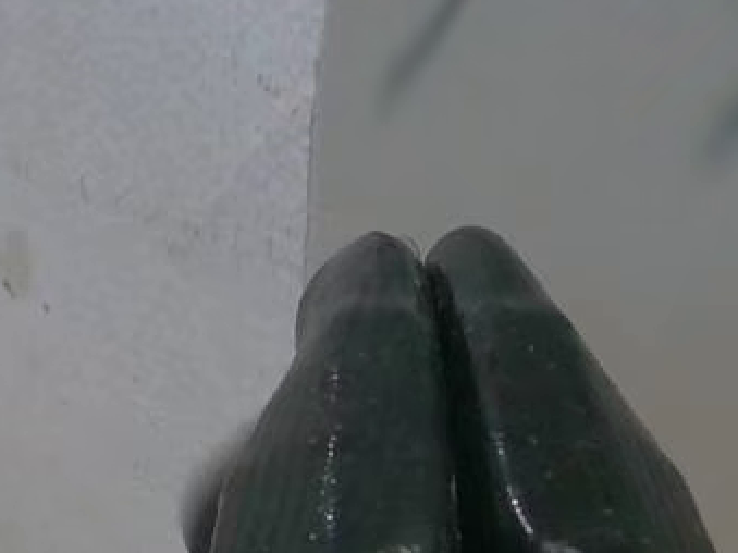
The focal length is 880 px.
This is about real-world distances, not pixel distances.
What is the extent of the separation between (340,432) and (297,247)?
0.432ft

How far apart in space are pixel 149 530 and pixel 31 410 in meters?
0.073

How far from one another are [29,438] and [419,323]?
271 mm

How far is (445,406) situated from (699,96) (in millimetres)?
77

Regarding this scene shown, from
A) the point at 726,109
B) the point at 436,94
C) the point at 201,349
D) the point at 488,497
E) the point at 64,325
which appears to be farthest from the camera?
the point at 64,325

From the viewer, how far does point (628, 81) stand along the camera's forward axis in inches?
5.19

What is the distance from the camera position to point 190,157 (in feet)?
0.702

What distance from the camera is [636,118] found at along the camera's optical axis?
0.433 ft

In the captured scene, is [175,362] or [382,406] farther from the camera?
[175,362]

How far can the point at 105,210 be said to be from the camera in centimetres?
24.7

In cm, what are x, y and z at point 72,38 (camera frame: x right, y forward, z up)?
(-8.3, 24.2, 6.7)

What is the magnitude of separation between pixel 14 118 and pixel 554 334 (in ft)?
0.800

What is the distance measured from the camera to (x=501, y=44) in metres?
0.146

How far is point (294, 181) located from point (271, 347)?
0.041 metres

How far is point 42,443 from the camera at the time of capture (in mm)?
304

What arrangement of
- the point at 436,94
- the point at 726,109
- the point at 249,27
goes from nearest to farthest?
the point at 726,109 → the point at 436,94 → the point at 249,27

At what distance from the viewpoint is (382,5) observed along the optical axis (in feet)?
0.534

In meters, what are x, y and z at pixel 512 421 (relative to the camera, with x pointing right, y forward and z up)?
(0.011, 0.066, -0.011)

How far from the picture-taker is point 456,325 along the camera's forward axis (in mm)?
78

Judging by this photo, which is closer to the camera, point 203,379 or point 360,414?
point 360,414

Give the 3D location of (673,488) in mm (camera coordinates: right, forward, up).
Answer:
(22, 66, -15)

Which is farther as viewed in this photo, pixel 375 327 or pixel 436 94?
pixel 436 94

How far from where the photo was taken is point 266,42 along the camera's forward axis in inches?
7.38
